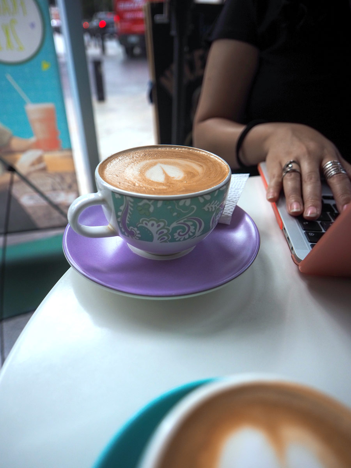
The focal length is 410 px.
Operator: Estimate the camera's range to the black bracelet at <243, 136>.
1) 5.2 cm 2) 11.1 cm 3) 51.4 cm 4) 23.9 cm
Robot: 3)
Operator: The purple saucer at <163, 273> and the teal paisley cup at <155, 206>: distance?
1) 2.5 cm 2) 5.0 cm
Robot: 2)
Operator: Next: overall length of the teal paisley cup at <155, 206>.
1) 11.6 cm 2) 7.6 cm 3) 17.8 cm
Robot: 1)
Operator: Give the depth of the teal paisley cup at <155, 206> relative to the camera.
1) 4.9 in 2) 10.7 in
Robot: 2)
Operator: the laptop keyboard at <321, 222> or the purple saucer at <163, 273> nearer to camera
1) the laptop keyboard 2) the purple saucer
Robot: 2)
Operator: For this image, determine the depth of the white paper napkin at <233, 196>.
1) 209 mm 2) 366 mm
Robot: 2)
